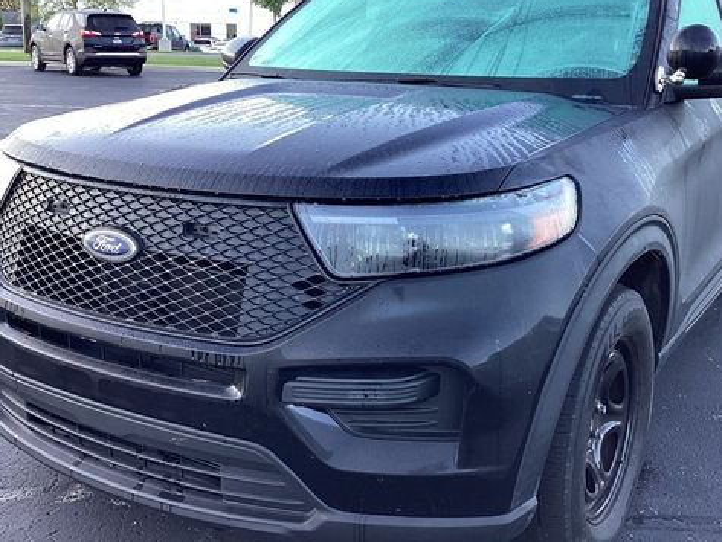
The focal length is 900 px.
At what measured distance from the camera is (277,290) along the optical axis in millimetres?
2006

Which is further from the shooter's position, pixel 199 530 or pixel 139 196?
pixel 199 530

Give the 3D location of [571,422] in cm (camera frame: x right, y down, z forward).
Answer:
(52, 37, 220)

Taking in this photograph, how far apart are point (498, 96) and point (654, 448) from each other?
4.91 ft

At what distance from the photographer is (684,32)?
284 cm

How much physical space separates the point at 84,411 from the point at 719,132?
248 cm

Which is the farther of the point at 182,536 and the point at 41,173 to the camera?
the point at 182,536

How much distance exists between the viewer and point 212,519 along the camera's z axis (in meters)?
2.15

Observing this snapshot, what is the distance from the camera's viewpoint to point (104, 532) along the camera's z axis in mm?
2792

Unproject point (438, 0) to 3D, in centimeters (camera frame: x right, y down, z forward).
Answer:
(31, -109, 358)

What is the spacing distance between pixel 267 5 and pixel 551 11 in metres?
38.1

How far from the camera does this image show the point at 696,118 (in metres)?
3.13

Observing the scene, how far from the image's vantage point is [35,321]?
2295 mm

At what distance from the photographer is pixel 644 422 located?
9.27 feet

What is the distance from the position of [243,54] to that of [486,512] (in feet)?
8.38

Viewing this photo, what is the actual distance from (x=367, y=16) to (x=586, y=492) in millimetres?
2139

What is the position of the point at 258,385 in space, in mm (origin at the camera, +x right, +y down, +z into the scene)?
(-227, 253, 1993)

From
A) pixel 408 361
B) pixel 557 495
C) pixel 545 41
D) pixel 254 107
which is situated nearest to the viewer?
pixel 408 361

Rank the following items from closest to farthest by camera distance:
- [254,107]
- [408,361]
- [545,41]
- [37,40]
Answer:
[408,361], [254,107], [545,41], [37,40]

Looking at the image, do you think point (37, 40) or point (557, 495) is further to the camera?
point (37, 40)

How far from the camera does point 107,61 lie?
79.0 feet

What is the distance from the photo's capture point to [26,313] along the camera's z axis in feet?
7.58

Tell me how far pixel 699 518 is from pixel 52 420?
2.03 meters
